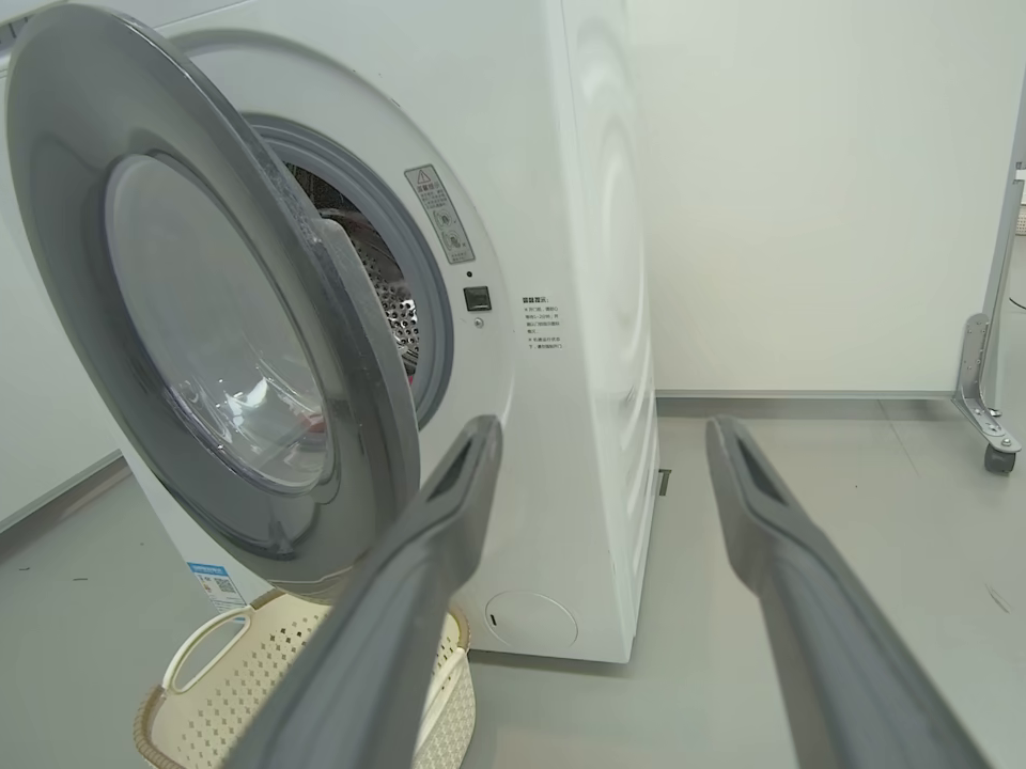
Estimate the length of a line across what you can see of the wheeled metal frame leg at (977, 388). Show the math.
Physical size ≈ 25.1 cm
Edge pixels: (964, 329), (998, 473)
Apparent size = √((998 - 964)² + (473 - 329)²) = 148 px
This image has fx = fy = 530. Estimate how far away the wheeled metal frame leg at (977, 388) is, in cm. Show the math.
Distance = focal length × physical size / apparent size = 530 × 25.1 / 148 = 89.9 cm
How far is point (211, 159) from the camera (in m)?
0.271
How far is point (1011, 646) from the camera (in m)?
0.592
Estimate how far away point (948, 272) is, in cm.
86.6
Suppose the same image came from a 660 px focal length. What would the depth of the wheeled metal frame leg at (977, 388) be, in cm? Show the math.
Distance = focal length × physical size / apparent size = 660 × 25.1 / 148 = 111.9 cm
